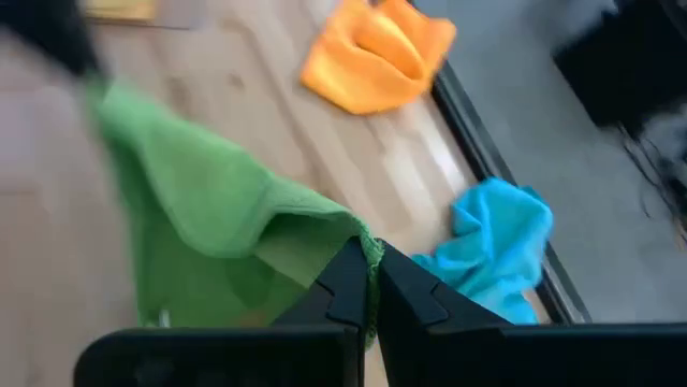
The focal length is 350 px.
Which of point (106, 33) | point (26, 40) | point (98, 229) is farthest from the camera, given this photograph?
point (106, 33)

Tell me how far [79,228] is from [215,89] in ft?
0.65

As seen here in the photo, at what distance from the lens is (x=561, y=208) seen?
76.43 inches

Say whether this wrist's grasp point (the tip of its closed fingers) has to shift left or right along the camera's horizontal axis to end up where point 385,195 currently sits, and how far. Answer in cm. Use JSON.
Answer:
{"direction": "right", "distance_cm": 4.6}

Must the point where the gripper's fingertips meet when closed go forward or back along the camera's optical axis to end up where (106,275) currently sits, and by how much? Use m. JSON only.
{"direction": "forward", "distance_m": 0.201}

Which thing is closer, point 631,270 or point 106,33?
point 106,33

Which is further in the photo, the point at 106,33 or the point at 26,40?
the point at 106,33

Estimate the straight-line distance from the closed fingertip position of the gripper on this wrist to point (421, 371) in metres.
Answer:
0.05

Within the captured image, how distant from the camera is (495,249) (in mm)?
466

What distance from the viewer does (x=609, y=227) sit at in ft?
6.71

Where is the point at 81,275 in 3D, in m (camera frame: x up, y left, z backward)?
(-0.072, 0.229, -0.303)

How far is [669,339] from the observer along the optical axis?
0.04 metres

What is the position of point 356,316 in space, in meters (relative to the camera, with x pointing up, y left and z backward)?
(-0.021, -0.003, -0.060)

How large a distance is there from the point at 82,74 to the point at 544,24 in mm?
2964

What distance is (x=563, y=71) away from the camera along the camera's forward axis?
2.30 meters

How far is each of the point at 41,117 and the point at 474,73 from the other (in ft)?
6.82

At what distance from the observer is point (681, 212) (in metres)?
2.39

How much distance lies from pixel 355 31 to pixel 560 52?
238.9 centimetres

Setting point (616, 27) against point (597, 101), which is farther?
point (597, 101)

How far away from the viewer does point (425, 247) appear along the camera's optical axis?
45.6 cm

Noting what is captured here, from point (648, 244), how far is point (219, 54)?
272.1cm

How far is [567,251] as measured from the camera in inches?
72.98

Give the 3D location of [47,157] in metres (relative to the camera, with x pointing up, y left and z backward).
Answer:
(0.033, 0.272, -0.318)

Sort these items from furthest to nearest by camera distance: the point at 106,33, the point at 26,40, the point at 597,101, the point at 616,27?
the point at 597,101, the point at 616,27, the point at 106,33, the point at 26,40

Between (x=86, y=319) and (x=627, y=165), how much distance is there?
116.07 inches

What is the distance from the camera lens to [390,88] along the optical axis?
47.4cm

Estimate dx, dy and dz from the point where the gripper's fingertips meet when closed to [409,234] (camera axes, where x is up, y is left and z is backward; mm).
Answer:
(-35, -76, -342)
